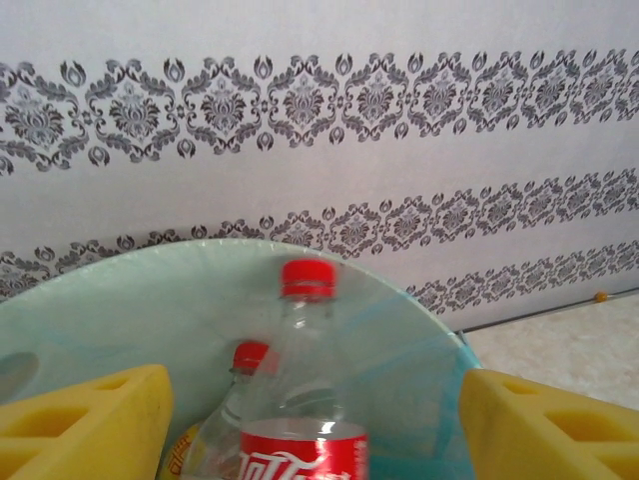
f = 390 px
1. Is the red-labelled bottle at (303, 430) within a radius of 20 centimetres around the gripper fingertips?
Yes.
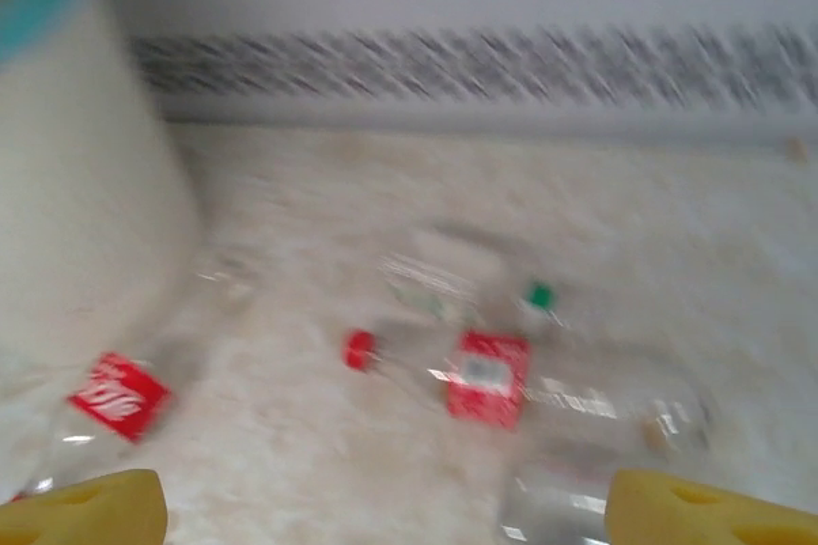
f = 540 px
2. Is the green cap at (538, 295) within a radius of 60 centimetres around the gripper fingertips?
Yes.
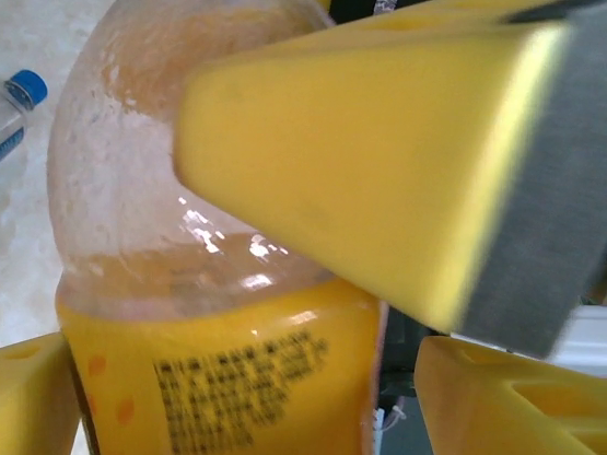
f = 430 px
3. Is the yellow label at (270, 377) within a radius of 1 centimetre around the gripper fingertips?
No.
